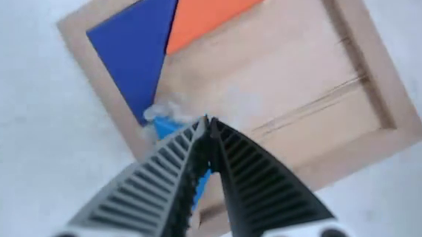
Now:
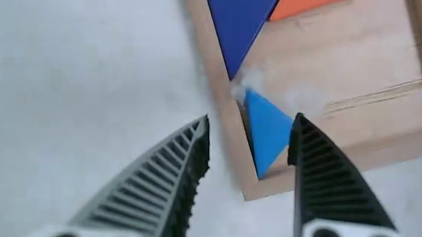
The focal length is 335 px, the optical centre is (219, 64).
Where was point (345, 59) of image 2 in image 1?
[265, 74]
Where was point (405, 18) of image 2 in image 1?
[322, 13]
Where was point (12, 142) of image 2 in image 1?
out of view
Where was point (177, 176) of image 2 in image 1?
on the gripper
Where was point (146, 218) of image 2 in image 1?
on the gripper
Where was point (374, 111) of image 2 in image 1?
[311, 122]
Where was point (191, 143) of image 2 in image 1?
on the gripper
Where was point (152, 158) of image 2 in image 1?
on the gripper
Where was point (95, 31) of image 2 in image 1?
out of view
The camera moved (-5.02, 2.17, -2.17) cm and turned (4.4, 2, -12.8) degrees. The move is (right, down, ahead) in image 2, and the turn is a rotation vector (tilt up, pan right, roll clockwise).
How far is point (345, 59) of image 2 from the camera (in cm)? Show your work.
Match in image 1: (265, 74)
Lens distortion: small
With the camera's turn undone = (265, 74) rotated by (-4.4, -2, 12.8) degrees = (247, 108)
Disparity in x = 247 - 345 = -98 px
Pixels from centre = 247 - 219 = 28 px
Depth = (focal length * move right - pixels from centre * move ahead) / disparity = (335 * (-5.02) - 28 * (-2.17)) / (-98) = (-1681.7 - (-60.76)) / (-98) = -1620.94 / (-98) = 16.5 cm
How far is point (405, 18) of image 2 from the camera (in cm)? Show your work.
Match in image 1: (322, 13)
Lens distortion: small
With the camera's turn undone = (322, 13) rotated by (-4.4, -2, 12.8) degrees = (315, 62)
Disparity in x = 315 - 405 = -90 px
Pixels from centre = 315 - 219 = 96 px
Depth = (focal length * move right - pixels from centre * move ahead) / disparity = (335 * (-5.02) - 96 * (-2.17)) / (-90) = (-1681.7 - (-208.32)) / (-90) = -1473.38 / (-90) = 16.4 cm
